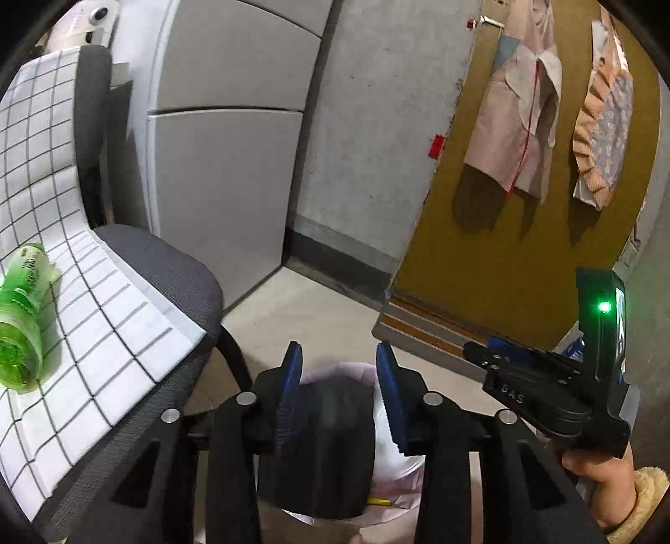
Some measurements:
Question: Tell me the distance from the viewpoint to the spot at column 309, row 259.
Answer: About 102 cm.

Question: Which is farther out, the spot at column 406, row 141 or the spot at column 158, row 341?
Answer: The spot at column 406, row 141.

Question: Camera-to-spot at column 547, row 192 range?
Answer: About 52 cm.

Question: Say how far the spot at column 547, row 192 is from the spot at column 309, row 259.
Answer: About 88 cm.

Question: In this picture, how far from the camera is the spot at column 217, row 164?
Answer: About 49 cm.

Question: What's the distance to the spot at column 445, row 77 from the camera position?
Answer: About 49 cm.

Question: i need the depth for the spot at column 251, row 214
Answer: About 70 cm.

